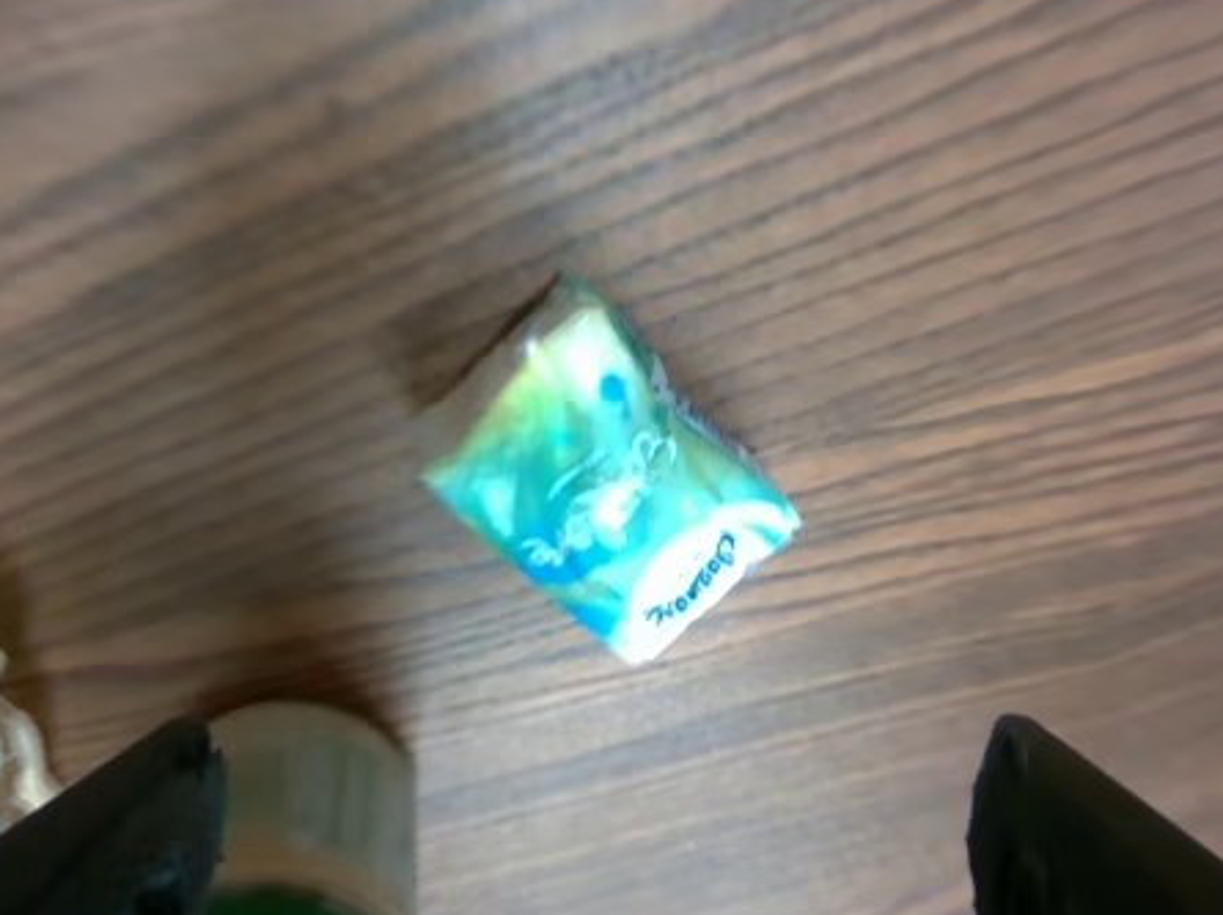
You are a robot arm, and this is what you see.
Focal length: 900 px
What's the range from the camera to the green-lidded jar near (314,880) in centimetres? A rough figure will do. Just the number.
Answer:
18
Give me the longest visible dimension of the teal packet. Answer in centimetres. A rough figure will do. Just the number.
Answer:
7
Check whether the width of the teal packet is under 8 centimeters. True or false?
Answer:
True
